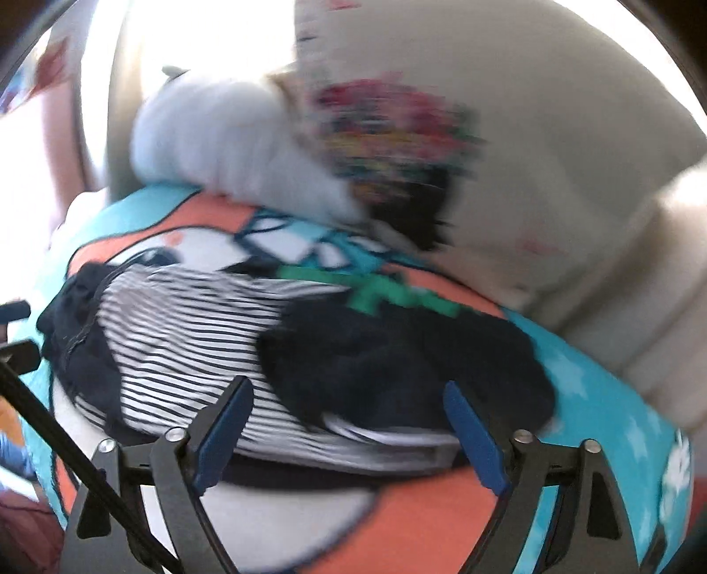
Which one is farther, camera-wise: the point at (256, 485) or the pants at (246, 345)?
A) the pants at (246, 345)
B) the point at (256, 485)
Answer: A)
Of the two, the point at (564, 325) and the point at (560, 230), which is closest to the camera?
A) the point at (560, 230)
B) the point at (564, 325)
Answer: A)
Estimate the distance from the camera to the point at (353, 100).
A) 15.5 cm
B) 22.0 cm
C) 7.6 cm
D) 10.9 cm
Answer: A)
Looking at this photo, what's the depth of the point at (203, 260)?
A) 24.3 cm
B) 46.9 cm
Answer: A)
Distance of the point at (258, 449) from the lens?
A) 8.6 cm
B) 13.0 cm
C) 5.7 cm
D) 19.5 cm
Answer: B)
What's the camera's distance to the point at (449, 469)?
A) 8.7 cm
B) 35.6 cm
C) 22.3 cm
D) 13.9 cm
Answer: D)
